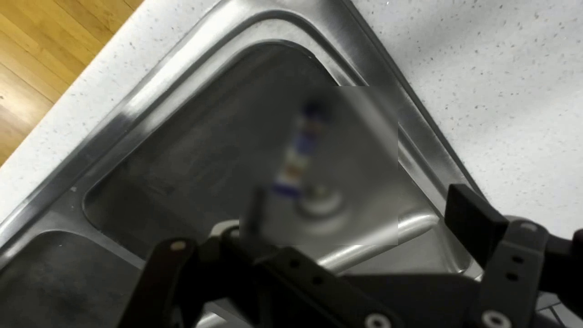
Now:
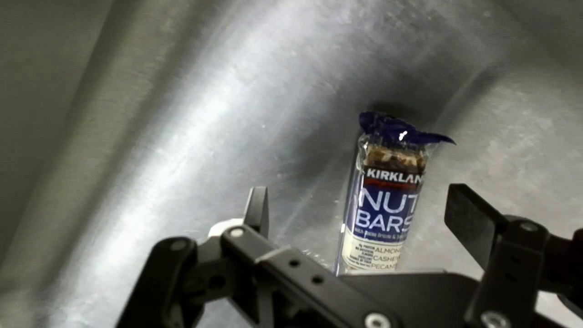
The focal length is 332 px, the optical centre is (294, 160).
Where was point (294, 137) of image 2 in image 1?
[276, 109]
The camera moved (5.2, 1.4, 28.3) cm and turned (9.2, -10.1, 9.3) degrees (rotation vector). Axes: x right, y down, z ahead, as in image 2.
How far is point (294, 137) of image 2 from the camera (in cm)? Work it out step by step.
Same point in image 1: (276, 109)
Lens distortion: small
Without the rotation = (276, 109) rotated by (-9.2, 10.1, -9.3) degrees = (331, 161)
Shift in x = 331 - 294 = 37 px
Pixels from centre = 331 - 294 = 37 px
Depth = (focal length · move right - pixels from centre · move ahead) / shift = (332 · 5.2 - 37 · 28.3) / 37 = (1726.4 - 1047.1) / 37 = 679.3 / 37 = 18.4 cm
